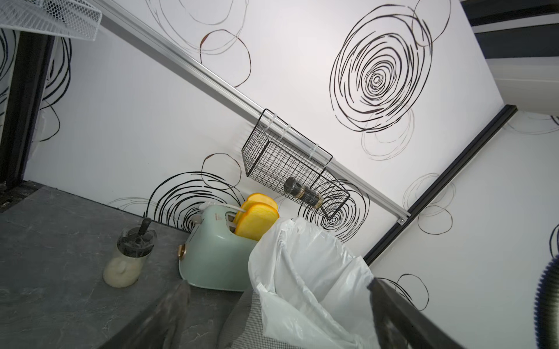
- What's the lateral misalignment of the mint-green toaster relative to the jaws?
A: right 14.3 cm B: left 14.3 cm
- B
